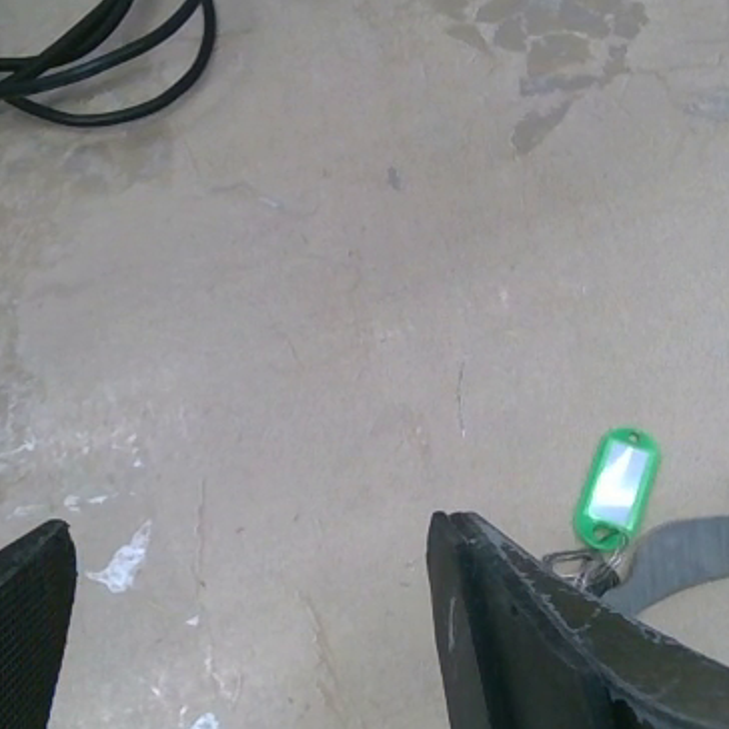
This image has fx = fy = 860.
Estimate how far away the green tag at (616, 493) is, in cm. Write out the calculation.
Actual span ≈ 4.7 cm
Edge pixels: (596, 549), (638, 432)
Span in pixels = √((638 − 596)² + (549 − 432)²) = 124 px
Distance = focal length × actual span ÷ span in pixels = 860 × 4.7 ÷ 124 = 32.6 cm
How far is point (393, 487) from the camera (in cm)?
32.7
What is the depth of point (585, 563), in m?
0.31
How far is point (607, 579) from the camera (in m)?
0.31
